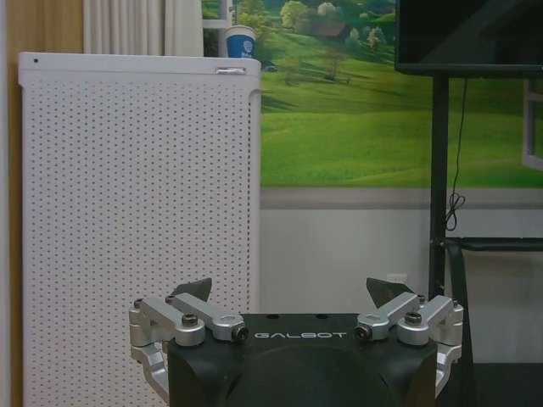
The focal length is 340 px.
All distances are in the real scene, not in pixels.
est. distance pixel (182, 80) to pixel (219, 19): 633 mm
sensor-to-pixel (228, 241) distance: 786 mm
depth at pixel (352, 209): 1296 mm
